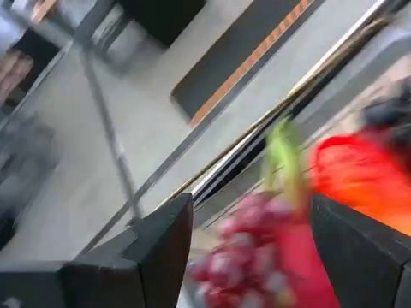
In terms of distance to the camera, between the point at (39,156) and the red fruit seen at (353,179) the larger belongs to the point at (39,156).
In the depth comparison of the point at (286,183) and the point at (71,196), the closer one is the point at (286,183).
A string stretched from the point at (247,64) to the red fruit seen at (353,179) would measure 1.68 m.
The real-world distance between the point at (286,183) and the point at (93,149) is approximately 2.52 m.
The point at (247,64) sits 1.74 m from the camera.
Comparing the point at (217,137) and the point at (276,244), the more distant object is the point at (217,137).
The estimated distance from the point at (276,244) to the point at (217,137) is 1.45 m.
